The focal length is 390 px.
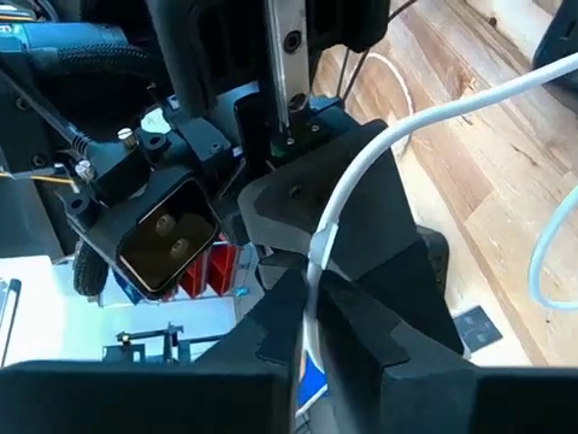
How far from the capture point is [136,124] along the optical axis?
18.7cm

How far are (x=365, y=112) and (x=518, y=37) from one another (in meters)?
0.23

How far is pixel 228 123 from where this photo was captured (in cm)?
15.9

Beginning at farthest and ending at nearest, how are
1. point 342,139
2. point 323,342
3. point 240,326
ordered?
point 342,139 → point 323,342 → point 240,326

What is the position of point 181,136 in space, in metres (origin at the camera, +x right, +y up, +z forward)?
(-0.046, 0.034, 0.163)

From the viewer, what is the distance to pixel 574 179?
0.26 meters

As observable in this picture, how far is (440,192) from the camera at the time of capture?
384 mm

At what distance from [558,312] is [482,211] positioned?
0.315ft

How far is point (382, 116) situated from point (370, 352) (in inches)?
17.59

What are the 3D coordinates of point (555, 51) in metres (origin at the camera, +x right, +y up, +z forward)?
(0.155, 0.097, 0.232)

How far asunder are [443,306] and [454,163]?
0.865ft

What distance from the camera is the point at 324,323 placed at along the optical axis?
9.3cm

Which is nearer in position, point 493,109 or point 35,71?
point 35,71

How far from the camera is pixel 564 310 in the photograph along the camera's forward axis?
10.45 inches

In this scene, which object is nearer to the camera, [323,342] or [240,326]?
[240,326]

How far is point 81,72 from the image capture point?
0.17m

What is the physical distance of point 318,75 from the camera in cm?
65.3
